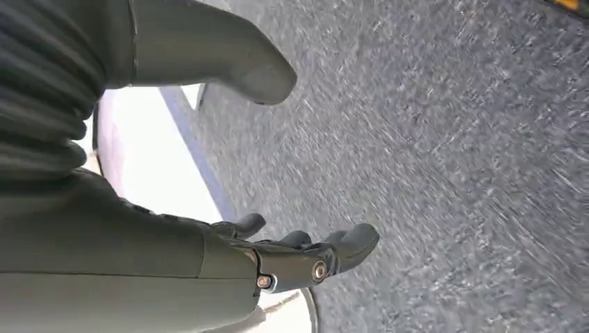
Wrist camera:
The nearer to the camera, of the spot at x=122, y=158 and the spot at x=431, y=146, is the spot at x=431, y=146.
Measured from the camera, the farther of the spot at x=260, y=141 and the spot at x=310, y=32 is the spot at x=260, y=141.
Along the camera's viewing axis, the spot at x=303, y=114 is 929 millimeters out.
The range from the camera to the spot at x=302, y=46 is 904 millimeters.
